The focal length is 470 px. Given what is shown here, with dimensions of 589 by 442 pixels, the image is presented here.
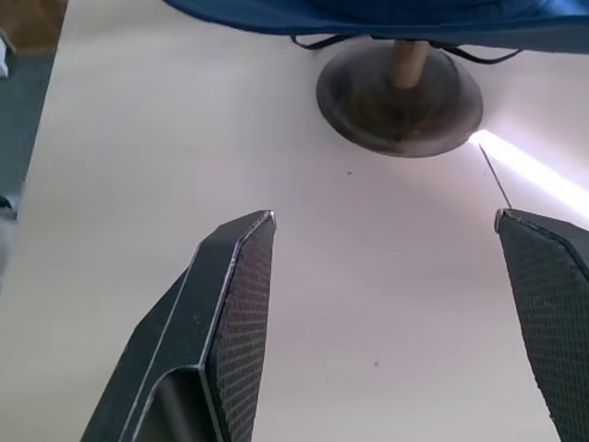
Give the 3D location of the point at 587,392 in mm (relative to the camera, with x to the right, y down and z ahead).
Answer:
(42, 25, 66)

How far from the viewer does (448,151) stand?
1.114 ft

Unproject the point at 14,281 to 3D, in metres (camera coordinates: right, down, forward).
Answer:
(-0.176, 0.038, 0.305)

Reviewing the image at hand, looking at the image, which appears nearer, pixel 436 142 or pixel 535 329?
pixel 535 329

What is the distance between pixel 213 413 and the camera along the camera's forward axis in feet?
0.211

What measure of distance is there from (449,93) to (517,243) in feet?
0.995

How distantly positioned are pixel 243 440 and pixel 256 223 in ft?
0.117

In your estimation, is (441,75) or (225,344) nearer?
(225,344)

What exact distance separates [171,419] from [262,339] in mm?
26

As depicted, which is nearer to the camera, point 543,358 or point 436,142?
point 543,358

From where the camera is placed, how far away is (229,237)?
0.081m

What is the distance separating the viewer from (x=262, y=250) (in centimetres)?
8.9

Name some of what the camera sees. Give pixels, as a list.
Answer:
- hat stand [398,93]
- tabletop [338,332]

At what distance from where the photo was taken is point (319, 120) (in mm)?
353

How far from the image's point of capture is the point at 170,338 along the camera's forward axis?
0.211 feet

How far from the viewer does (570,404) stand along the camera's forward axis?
7.1cm

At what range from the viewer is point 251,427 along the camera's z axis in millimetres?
77

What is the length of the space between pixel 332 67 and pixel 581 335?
1.106 ft
